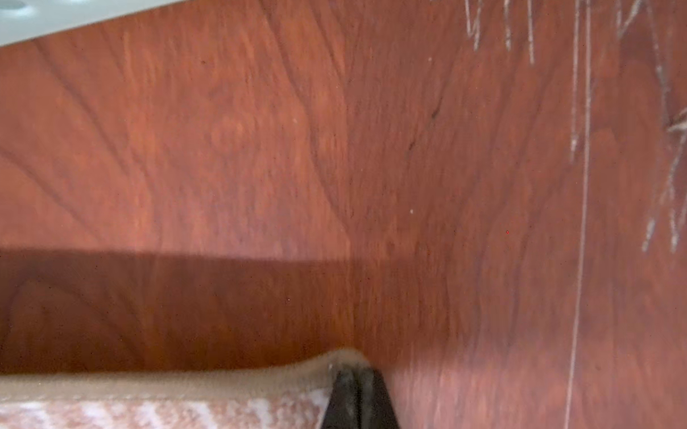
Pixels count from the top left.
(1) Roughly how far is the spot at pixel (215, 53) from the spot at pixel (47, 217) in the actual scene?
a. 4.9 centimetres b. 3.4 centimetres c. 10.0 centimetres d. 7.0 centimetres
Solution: d
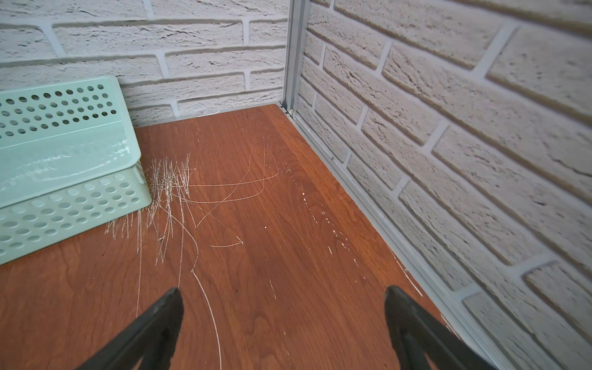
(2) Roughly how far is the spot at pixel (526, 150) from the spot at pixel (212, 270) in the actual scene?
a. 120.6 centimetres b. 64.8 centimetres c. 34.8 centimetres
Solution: c
